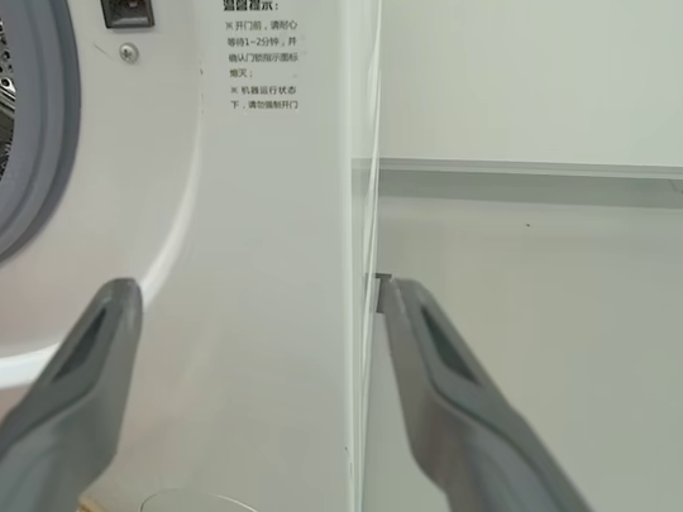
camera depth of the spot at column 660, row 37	30.9in.
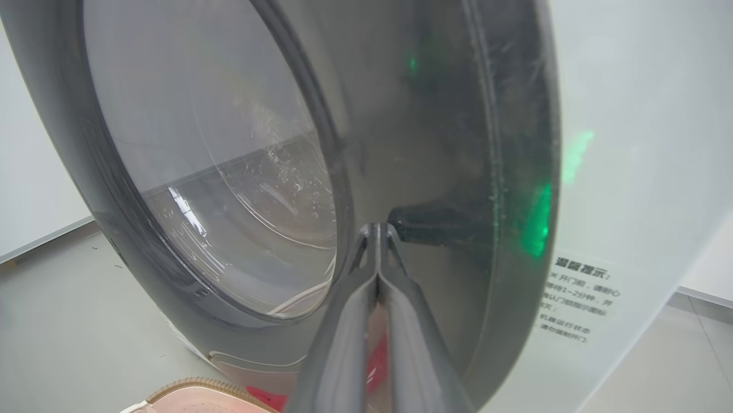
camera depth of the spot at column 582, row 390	4.6in.
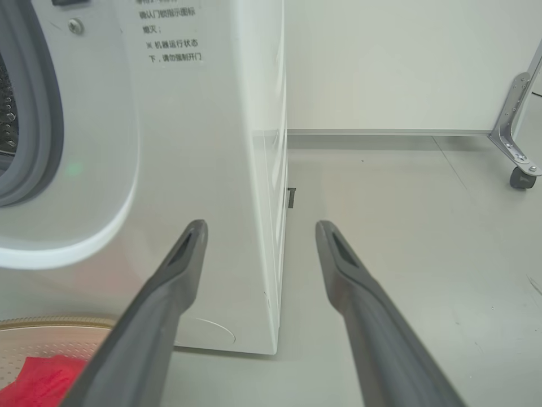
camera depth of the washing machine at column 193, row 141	6.4in.
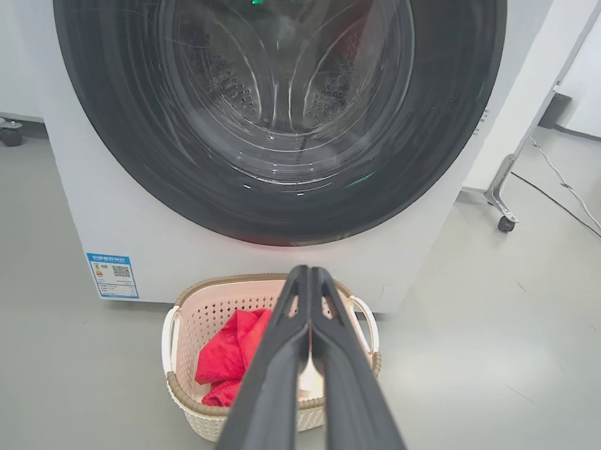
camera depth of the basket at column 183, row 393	13.5in.
